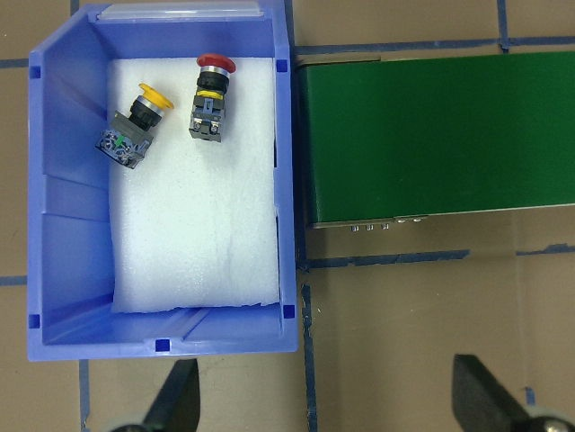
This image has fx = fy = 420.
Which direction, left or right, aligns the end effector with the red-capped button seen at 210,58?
left
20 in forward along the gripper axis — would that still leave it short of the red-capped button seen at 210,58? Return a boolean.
false
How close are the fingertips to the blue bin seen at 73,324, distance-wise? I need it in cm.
26.4
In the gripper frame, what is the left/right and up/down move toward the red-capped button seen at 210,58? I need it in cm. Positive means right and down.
(-8.9, -18.3)
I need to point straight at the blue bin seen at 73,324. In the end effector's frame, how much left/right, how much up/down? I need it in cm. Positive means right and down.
(-19.0, 4.9)
